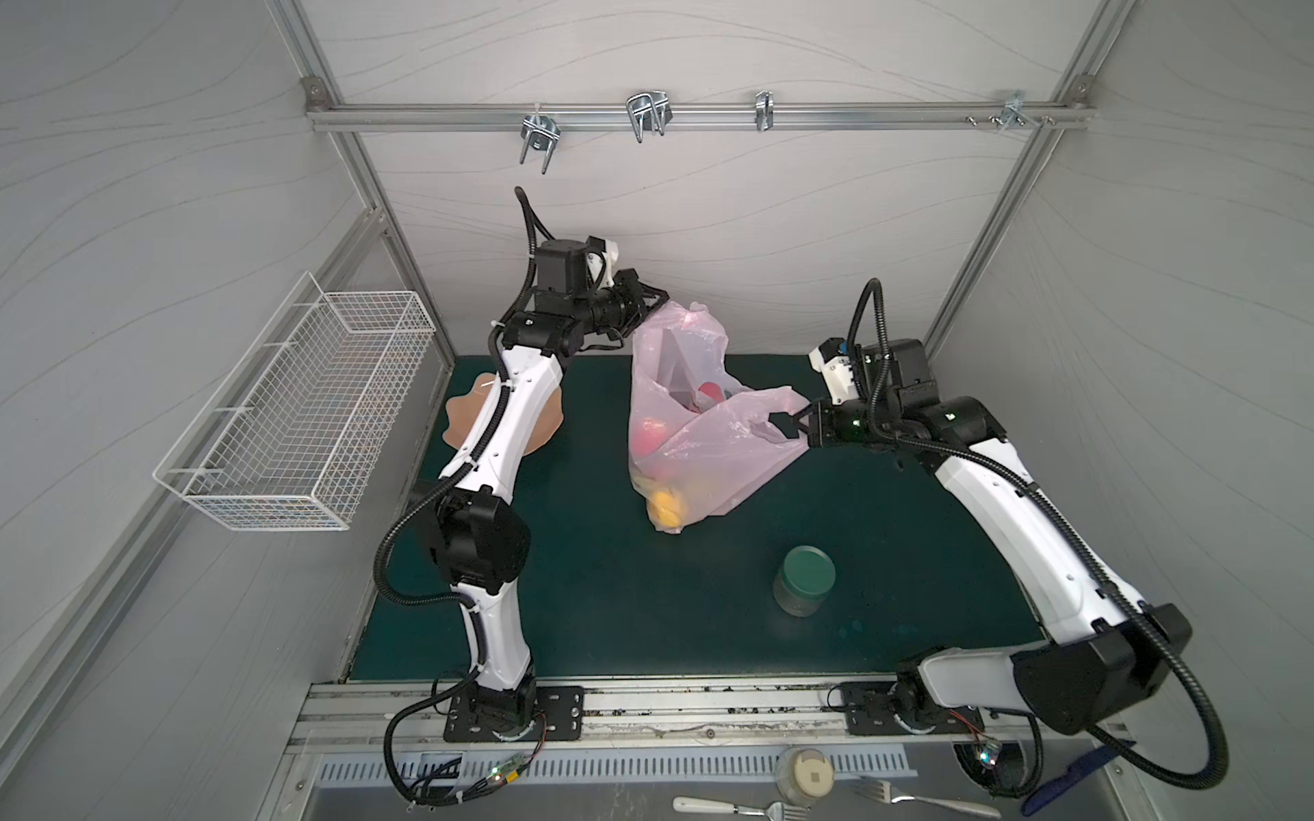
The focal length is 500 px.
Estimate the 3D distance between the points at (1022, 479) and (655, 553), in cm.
60.7
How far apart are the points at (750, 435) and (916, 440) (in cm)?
30.0
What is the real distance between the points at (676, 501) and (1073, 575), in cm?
57.8
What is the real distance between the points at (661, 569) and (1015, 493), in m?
0.595
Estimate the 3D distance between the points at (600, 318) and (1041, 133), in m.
0.836
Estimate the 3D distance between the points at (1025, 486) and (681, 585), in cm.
57.5
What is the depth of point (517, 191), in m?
0.640
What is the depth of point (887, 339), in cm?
56.4
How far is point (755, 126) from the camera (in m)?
0.814
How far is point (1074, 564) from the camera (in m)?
0.428
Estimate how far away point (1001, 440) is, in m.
0.504
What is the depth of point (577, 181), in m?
0.922
